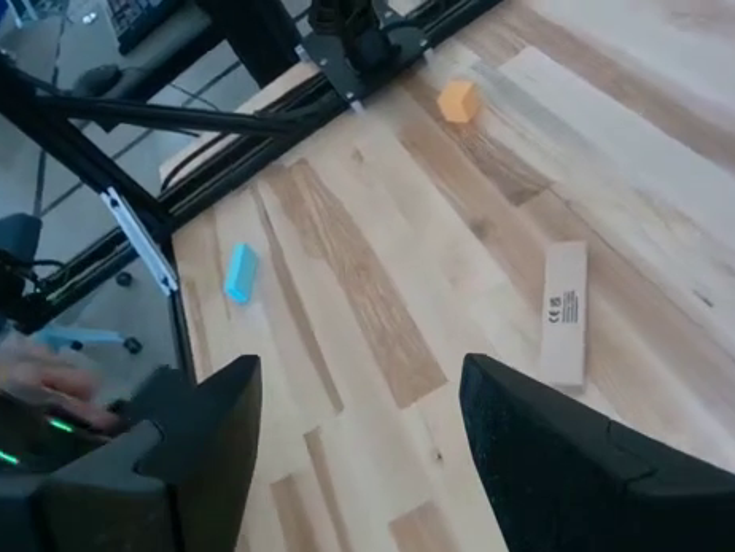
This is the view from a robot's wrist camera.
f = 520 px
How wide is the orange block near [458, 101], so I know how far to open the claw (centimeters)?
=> ~4.5cm
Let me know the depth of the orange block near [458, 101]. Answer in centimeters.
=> ~54.3cm
